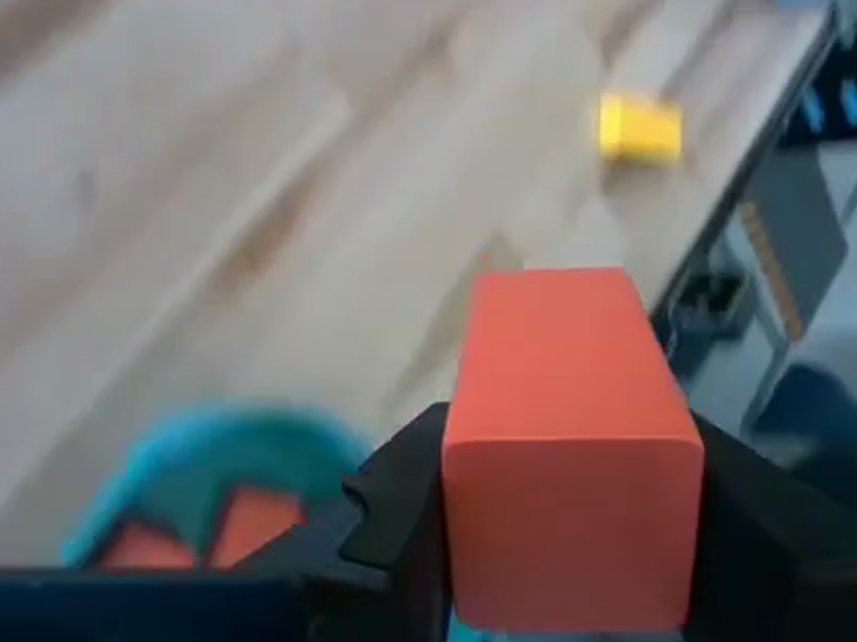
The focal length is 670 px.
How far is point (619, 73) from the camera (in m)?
0.406
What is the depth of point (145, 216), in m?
0.251
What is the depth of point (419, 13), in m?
0.315
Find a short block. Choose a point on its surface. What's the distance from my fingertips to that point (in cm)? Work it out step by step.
Where the fingertips would meet: pixel (557, 440), depth ~ 11.0 cm
Short block: pixel (568, 448), depth ~ 7.8 cm
Forward = object depth - fingertip depth = 7.8 - 11.0 = -3.2 cm
Right of the fingertips ~ -0.2 cm
Down from the fingertips ~ -0.5 cm
Total distance = sqrt(forward**2 + right**2 + down**2) = sqrt((-3.2)**2 + (-0.2)**2 + (-0.5)**2) = 3.2 cm
